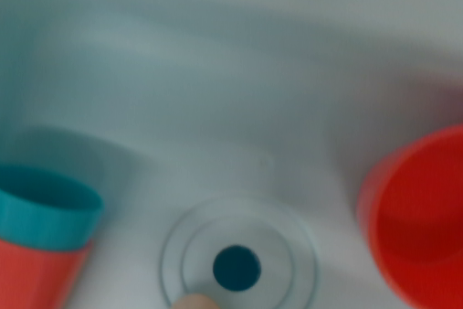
(1) Estimate depth: the red container located at column 13, row 287. Round it.
Solution: 18 centimetres.
(2) How much jaw opening does the round drain located at column 238, row 250 require? Round it.
Solution: 6 centimetres.
(3) Along the viewing direction, how far away is the round drain located at column 238, row 250? Round it.
Solution: 21 centimetres.
